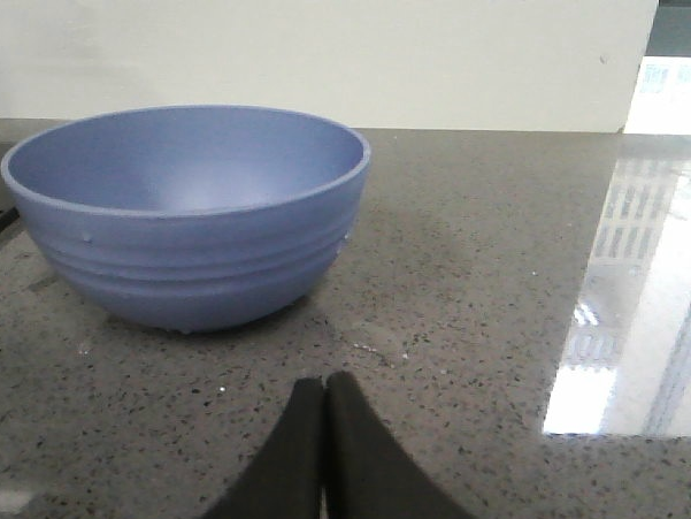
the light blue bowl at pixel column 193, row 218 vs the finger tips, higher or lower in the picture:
higher
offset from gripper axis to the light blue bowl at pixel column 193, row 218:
left 1.6 in; up 0.9 in
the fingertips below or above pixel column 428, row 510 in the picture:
above
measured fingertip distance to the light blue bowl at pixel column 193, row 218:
3.4 in
